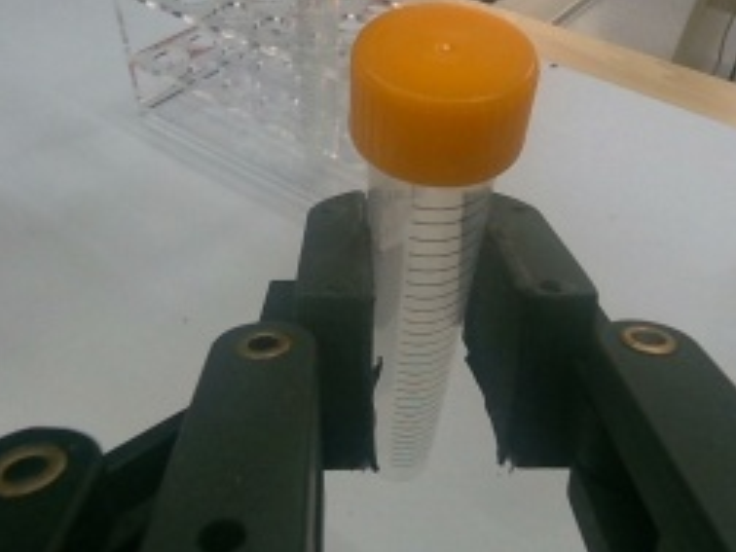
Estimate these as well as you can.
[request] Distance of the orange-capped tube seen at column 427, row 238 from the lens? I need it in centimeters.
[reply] 7.4 centimeters
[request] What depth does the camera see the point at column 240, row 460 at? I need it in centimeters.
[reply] 5.6 centimeters
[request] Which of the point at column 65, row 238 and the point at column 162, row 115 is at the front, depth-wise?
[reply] The point at column 65, row 238
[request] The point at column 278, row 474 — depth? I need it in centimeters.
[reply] 5.5 centimeters
